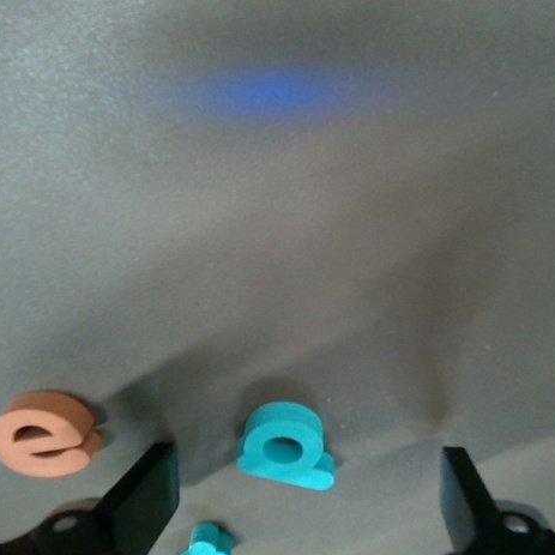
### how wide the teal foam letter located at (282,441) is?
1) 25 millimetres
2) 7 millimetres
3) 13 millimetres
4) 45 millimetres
1

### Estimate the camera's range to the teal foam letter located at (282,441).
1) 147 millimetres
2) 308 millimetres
1

